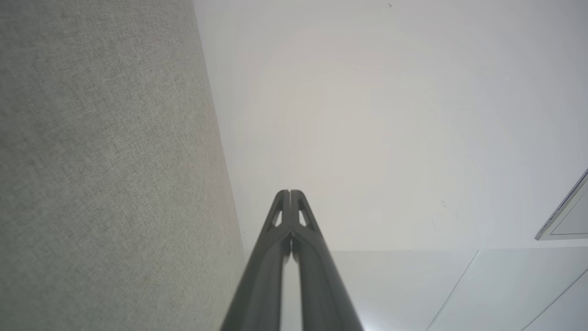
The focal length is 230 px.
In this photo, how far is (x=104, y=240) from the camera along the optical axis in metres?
0.15

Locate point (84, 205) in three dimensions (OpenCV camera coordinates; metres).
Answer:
(-0.132, 0.019, 0.137)

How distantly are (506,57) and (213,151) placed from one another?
1.933 feet

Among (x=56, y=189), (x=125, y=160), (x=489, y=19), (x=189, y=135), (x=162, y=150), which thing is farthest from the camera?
(x=489, y=19)

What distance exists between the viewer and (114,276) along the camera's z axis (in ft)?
0.52

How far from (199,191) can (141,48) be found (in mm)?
171

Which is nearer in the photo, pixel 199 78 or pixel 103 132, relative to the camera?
pixel 103 132

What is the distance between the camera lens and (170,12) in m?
0.24

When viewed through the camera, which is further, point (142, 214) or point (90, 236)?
point (142, 214)

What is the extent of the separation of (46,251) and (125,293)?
0.241ft

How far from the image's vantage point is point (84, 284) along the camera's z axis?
0.14 metres

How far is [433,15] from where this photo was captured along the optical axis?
40.1cm

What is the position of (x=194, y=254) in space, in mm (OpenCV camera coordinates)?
(-122, 97, 275)

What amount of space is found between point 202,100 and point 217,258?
24.5cm

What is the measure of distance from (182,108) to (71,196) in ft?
0.53

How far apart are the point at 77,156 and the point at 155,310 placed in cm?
15.2

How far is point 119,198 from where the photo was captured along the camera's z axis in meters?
0.16

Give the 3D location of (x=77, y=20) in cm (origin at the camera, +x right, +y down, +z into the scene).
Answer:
(-13.5, -9.8, 13.1)

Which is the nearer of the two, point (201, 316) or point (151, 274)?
point (151, 274)

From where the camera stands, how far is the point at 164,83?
0.22m

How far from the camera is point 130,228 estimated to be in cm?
17.3

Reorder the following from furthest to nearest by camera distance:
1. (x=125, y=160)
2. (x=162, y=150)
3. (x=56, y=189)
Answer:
(x=162, y=150), (x=125, y=160), (x=56, y=189)

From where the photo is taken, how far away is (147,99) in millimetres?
196
